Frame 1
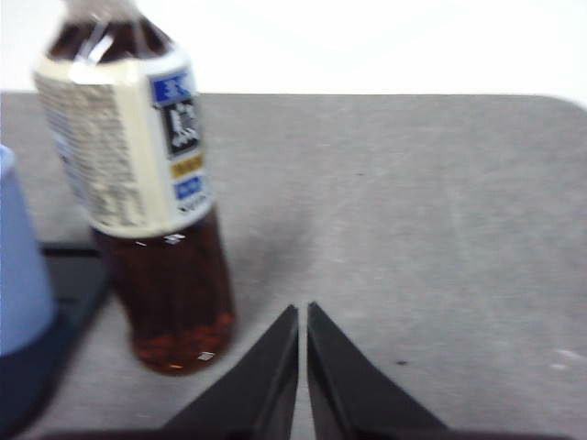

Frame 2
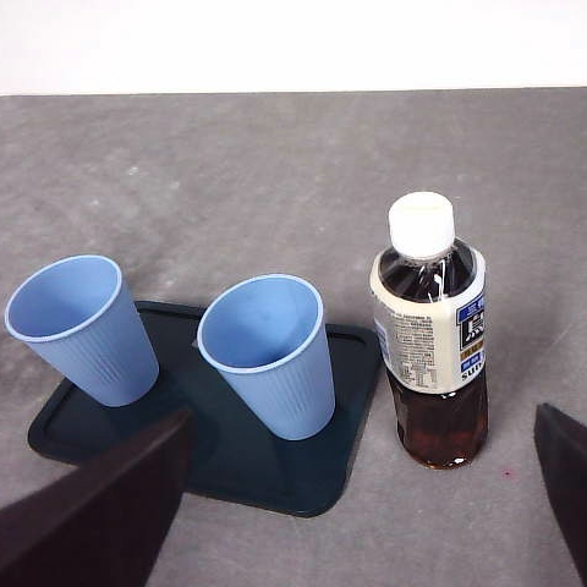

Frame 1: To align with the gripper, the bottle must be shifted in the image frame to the right.
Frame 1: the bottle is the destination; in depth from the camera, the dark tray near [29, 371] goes closer
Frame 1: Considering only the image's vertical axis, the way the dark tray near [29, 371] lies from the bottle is down.
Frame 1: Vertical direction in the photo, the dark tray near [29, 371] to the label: up.
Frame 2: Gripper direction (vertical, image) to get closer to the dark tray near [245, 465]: down.
